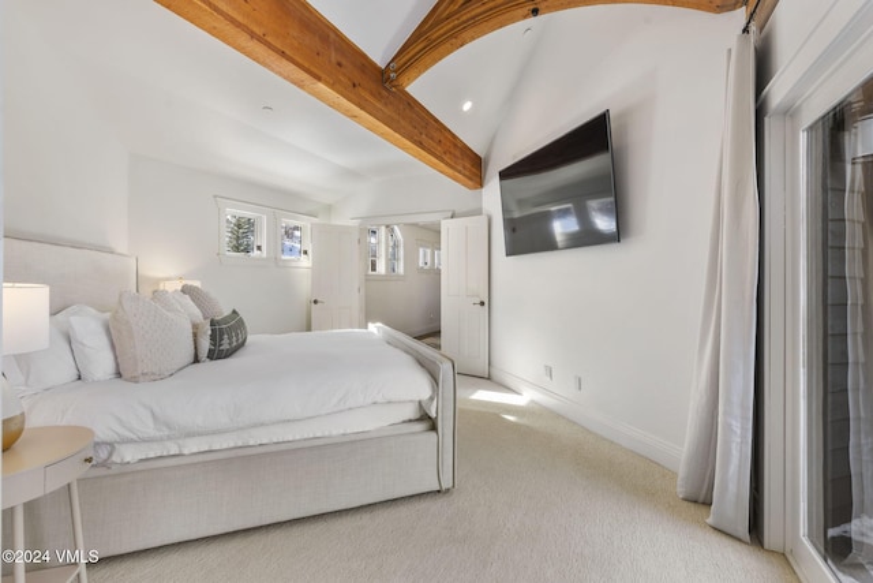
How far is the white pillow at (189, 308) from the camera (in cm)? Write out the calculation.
Opposite edges: (174, 289), (200, 322)
Real span ≈ 27.0 cm
Apparent span = sqrt((200 - 174)^2 + (322 - 289)^2) = 42 px
Focal length ≈ 380 px
Depth = focal length * real span / apparent span = 380 * 27.0 / 42 = 244.3 cm
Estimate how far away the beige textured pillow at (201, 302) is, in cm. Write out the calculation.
Opposite edges: (189, 283), (218, 317)
Real span ≈ 31.8 cm
Apparent span = sqrt((218 - 189)^2 + (317 - 283)^2) = 45 px
Depth = focal length * real span / apparent span = 380 * 31.8 / 45 = 268.5 cm
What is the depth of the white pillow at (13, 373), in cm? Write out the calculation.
Opposite edges: (5, 356), (18, 388)
Real span ≈ 14.0 cm
Apparent span = sqrt((18 - 5)^2 + (388 - 356)^2) = 35 px
Depth = focal length * real span / apparent span = 380 * 14.0 / 35 = 152.0 cm
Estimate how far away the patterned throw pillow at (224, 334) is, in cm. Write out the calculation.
Opposite edges: (231, 310), (231, 356)
Real span ≈ 26.3 cm
Apparent span = 356 - 310 = 46 px
Depth = focal length * real span / apparent span = 380 * 26.3 / 46 = 217.3 cm
